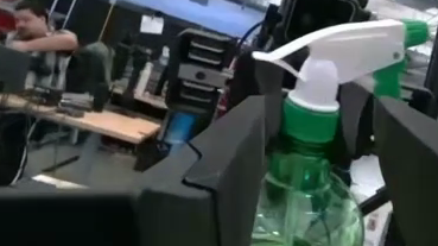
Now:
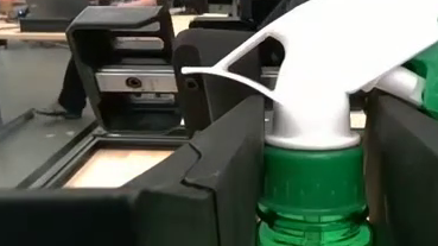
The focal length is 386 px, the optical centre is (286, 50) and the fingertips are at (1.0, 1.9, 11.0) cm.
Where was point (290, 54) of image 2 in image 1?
[313, 55]
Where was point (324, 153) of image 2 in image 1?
[321, 114]
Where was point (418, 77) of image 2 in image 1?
[375, 81]
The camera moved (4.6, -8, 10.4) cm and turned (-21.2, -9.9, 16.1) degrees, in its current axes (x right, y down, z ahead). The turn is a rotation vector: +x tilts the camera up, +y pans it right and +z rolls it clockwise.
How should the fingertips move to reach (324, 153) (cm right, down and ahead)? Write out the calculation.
Match in image 1: (321, 114)
Lens distortion: small
Corrected for the turn = (321, 114) rotated by (21.2, 9.9, -16.1) degrees = (387, -52)
Parallax in y = -52 - 153 = -205 px
Pixels from centre = -52 - 50 = -102 px
Depth = (focal length × move down - pixels from centre × move ahead) / parallax = (386 × (-8) - (-102) × 10.4) / (-205) = (-3088 - (-1060.8)) / (-205) = -2027.2 / (-205) = 9.9 cm
Right of the camera = (x - centre x) × depth / focal length = (324 - 286) × 9.9 / 386 = 1.0 cm
Down from the camera = (y - centre y) × depth / focal length = (153 - 50) × 9.9 / 386 = 2.6 cm
Offset = (right, down, depth) - fingertips = (1.0, 2.6, 9.9) - (1.0, 1.9, 11.0) = (0.0, 0.7, -1.1) cm
Would closing now pinch that exact spot? yes
